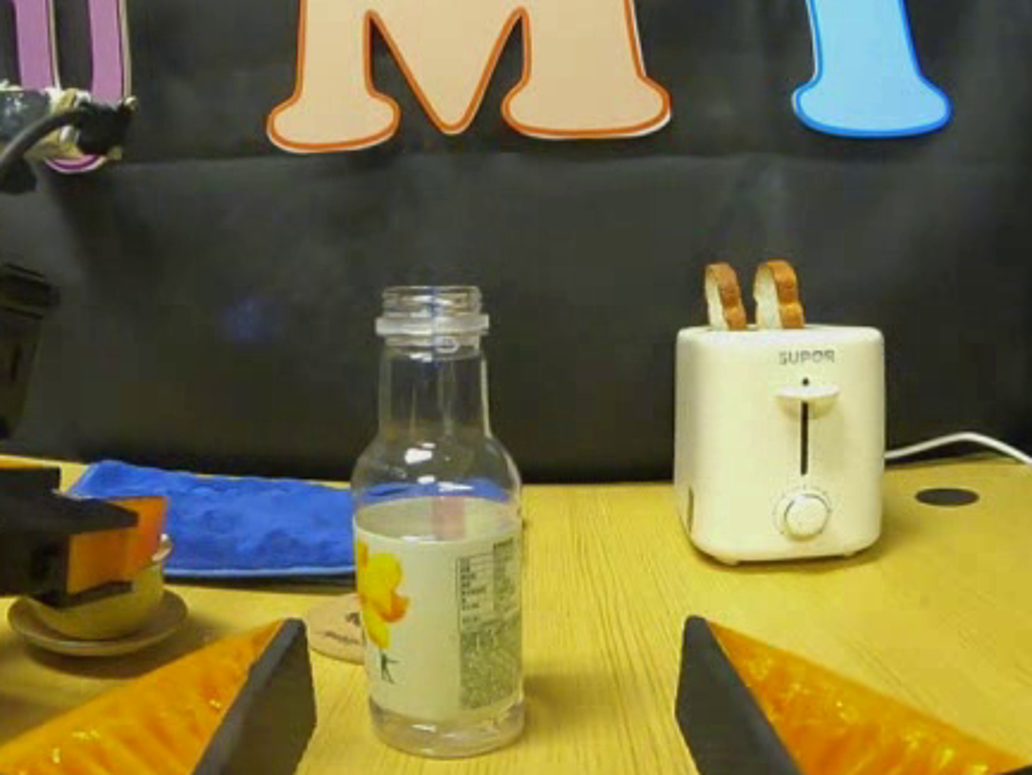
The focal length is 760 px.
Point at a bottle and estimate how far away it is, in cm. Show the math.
Position in the image: (432, 473)
Edge pixels: (354, 523), (521, 521)
Apparent size = √((521 − 354)² + (523 − 521)²) = 167 px
Actual size ≈ 5.8 cm
Depth = focal length × actual size ÷ apparent size = 760 × 5.8 ÷ 167 = 26.4 cm
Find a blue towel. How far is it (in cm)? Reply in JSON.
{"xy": [263, 528], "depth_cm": 47.2}
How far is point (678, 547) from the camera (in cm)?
51.2
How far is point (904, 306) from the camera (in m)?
0.642
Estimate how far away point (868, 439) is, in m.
0.428
